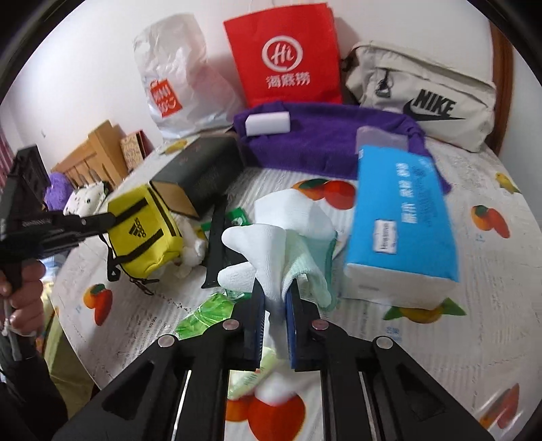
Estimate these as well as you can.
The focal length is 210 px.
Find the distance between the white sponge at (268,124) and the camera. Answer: 35.1 cm
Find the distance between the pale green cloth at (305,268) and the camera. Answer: 11.6 cm
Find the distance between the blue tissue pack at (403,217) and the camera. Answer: 13.2 cm
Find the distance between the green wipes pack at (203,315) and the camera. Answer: 14.7 cm
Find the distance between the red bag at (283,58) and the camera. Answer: 32.9 cm
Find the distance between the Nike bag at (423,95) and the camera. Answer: 25.4 cm
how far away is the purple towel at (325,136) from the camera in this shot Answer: 33.5 cm
